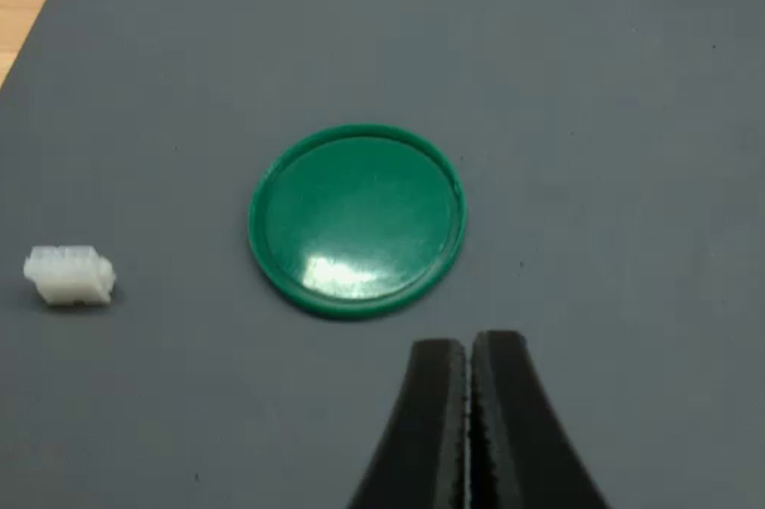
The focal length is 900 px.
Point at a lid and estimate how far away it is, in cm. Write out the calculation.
Location: (357, 221)
Endpoints: (248, 221), (465, 221)
Size in the image = 465 − 248 = 217 px
Actual size ≈ 8.5 cm
Depth = focal length × actual size ÷ size in the image = 900 × 8.5 ÷ 217 = 35.3 cm
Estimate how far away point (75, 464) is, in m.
0.31
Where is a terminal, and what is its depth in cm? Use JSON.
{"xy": [67, 275], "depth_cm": 33.3}
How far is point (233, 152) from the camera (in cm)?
38.5
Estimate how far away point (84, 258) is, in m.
0.33
